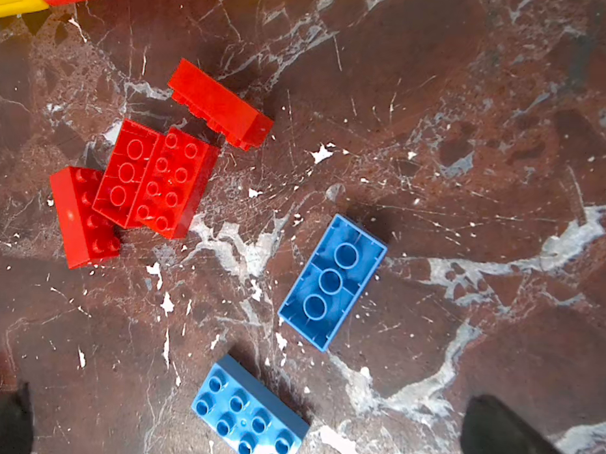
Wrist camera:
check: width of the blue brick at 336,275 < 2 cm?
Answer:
no
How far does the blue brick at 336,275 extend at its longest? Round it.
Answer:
It comes to about 6 cm.
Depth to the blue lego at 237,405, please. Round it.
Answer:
Close to 26 cm.
